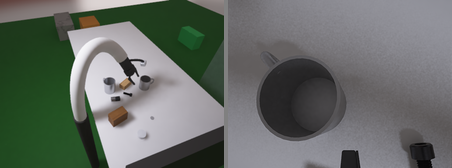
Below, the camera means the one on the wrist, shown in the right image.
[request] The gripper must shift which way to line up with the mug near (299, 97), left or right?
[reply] Left.
